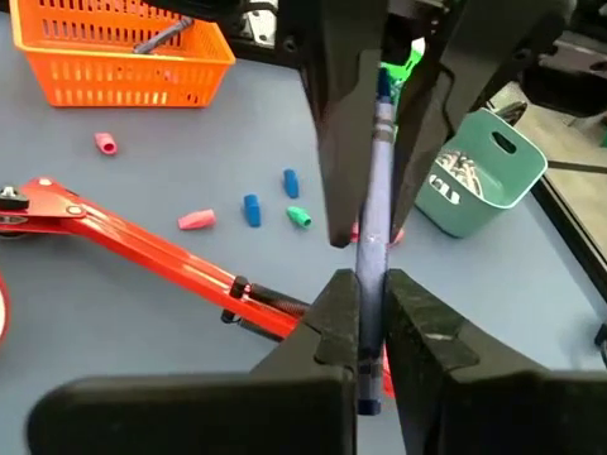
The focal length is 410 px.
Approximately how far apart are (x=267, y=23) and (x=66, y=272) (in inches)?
14.38

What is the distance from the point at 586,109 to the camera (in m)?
0.155

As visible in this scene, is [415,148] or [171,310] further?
[171,310]

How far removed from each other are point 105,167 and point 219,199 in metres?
0.085

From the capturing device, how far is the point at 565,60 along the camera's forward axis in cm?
13.2

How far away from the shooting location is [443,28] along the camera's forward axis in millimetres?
120

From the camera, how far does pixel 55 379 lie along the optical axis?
8.58 inches

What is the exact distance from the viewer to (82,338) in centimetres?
23.4

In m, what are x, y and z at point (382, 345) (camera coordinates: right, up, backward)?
(0.020, -0.029, -0.101)

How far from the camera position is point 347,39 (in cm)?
10.8

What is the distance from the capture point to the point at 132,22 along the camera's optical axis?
1.281 ft

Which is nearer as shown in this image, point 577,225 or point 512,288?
point 512,288

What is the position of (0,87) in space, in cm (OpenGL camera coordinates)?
(-23.2, 10.8, -32.7)

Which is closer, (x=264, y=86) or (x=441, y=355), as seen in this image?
(x=441, y=355)

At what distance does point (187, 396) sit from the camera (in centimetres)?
3.6

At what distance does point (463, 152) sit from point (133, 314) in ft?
1.285

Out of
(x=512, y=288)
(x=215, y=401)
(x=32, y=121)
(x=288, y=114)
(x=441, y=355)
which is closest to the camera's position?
(x=215, y=401)

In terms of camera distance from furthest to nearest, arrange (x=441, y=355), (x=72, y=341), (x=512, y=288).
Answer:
(x=512, y=288) → (x=72, y=341) → (x=441, y=355)

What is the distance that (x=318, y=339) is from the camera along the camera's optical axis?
6.9 cm

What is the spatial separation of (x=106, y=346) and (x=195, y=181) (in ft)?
0.466

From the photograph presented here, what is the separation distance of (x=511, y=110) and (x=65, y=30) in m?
0.522

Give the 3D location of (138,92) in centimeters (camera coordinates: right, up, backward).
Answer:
(-13.5, 11.1, -34.4)

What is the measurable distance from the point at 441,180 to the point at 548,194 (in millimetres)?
198
